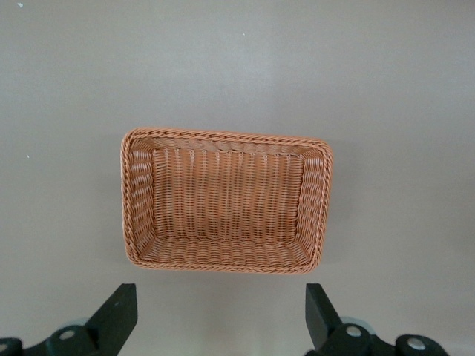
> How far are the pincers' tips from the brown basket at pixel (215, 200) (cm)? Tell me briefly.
Estimated at 37.4 centimeters.
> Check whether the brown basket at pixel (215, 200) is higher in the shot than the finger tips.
Yes.
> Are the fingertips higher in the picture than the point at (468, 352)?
Yes.
